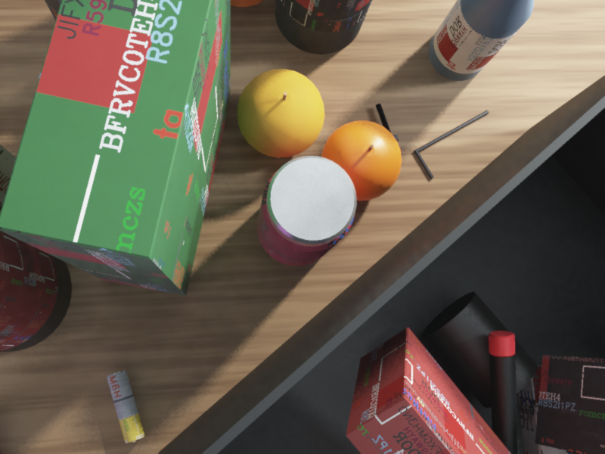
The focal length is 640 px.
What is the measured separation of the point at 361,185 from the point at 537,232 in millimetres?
165

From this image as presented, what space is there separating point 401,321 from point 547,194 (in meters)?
0.166

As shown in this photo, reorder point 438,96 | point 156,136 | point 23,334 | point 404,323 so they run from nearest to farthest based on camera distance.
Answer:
1. point 156,136
2. point 23,334
3. point 404,323
4. point 438,96

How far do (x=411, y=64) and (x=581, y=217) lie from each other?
0.192 m

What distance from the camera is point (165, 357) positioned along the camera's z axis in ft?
1.585

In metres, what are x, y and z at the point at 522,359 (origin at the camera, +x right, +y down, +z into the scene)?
(0.158, 0.096, 0.461)

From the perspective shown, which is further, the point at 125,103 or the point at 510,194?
the point at 510,194

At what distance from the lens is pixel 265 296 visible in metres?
0.499

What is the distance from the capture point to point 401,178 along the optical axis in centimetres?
52.9

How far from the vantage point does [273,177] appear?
408 millimetres

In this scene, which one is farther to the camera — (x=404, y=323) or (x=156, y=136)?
(x=404, y=323)

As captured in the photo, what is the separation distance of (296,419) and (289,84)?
0.250m

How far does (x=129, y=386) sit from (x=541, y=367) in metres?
0.301

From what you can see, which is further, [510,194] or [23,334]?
[510,194]

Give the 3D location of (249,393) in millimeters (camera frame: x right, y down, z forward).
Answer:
(-29, 90, 345)

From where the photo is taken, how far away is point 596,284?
528mm

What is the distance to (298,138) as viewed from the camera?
0.473 metres

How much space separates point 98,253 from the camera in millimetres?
288

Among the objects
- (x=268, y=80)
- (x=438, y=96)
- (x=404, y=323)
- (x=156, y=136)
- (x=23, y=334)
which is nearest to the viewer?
(x=156, y=136)

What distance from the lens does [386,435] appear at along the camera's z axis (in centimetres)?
34.5

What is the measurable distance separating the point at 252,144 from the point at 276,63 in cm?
8.9

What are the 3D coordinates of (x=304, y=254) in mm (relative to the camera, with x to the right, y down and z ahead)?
(1, 19, 435)

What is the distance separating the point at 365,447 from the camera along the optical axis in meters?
0.350
